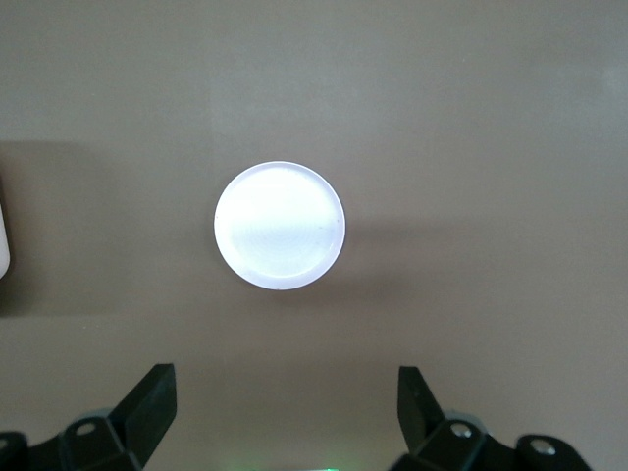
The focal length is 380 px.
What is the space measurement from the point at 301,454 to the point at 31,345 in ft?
1.519

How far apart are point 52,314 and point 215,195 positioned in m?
0.315

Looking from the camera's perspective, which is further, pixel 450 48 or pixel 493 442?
pixel 450 48

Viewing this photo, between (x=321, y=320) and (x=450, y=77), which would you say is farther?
(x=321, y=320)

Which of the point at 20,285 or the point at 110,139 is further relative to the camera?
the point at 20,285

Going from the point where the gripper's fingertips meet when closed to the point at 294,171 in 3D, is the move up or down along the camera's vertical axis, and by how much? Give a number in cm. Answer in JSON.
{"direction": "up", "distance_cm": 15.3}

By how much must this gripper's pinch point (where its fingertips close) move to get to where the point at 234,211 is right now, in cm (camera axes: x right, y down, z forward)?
(-10.8, -9.7, 38.2)

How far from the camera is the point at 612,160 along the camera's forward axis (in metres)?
0.544

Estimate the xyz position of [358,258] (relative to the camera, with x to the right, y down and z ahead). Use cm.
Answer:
(6.2, 3.1, 56.7)

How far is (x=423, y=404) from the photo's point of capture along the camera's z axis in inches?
4.69

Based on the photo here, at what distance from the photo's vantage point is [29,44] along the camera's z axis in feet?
1.640

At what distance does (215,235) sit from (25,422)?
45.2cm

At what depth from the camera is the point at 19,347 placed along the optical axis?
58.5 cm

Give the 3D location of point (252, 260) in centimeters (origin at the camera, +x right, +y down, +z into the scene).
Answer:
(-9.4, 3.4, 56.1)

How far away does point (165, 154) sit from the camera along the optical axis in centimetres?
53.2

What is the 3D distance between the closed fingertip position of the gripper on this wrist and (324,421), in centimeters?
51.5

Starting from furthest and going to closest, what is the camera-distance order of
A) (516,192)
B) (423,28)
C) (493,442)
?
(516,192)
(423,28)
(493,442)

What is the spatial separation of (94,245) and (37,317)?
15.0 cm

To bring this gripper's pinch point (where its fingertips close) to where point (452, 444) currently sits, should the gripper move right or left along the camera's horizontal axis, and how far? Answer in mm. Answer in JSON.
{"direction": "right", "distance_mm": 47}

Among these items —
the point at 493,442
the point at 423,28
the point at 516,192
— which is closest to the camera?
the point at 493,442

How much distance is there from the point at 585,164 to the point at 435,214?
228mm

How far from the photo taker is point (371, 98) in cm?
52.2

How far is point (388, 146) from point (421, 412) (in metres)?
0.461

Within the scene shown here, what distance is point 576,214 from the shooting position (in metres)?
0.559

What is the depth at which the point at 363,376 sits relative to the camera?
604 millimetres

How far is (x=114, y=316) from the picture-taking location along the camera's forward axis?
1.895 feet

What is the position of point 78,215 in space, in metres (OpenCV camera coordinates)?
(-0.344, -0.032, 0.546)
